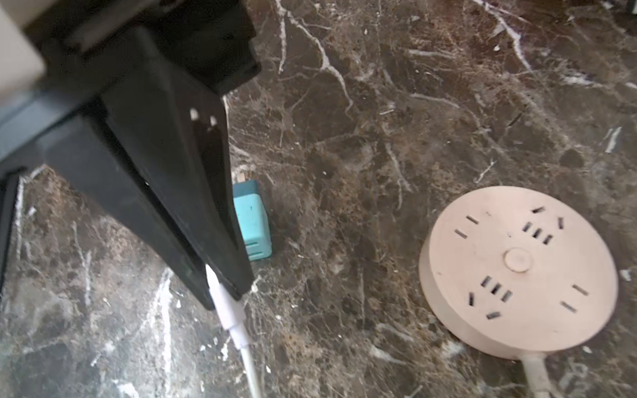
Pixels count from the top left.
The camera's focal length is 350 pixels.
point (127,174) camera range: 10 cm
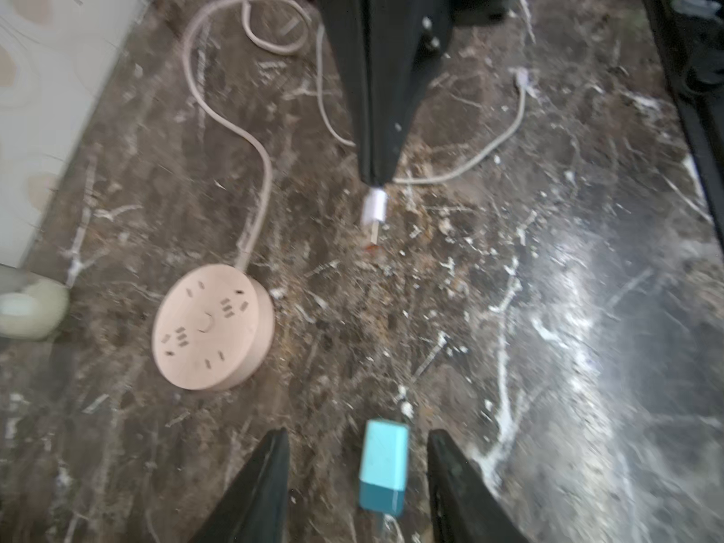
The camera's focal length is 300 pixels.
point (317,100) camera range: 36 cm
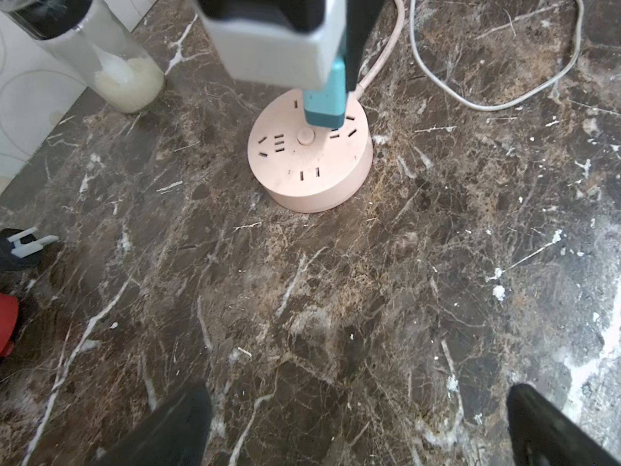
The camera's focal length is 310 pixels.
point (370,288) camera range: 22 cm
